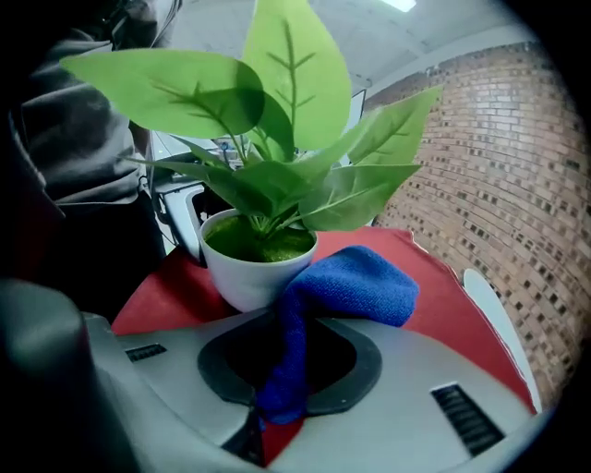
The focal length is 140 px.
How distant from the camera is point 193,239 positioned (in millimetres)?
120

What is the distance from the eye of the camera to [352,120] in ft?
4.07

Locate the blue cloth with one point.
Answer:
(355, 283)

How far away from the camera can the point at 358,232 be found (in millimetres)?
405

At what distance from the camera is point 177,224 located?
0.12 m

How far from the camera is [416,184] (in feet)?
4.11

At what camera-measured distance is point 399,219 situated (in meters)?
1.53

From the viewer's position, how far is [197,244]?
0.12 m
